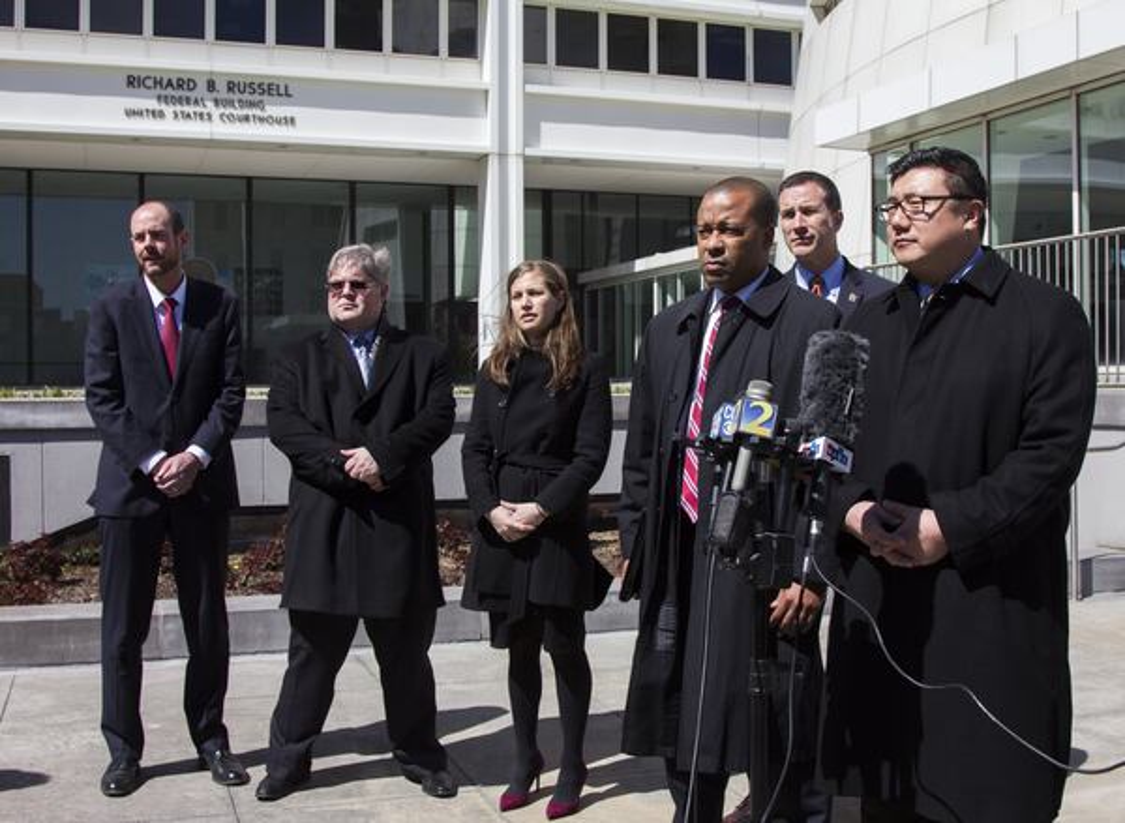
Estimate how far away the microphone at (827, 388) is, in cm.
305.3
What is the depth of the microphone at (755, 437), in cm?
298.8
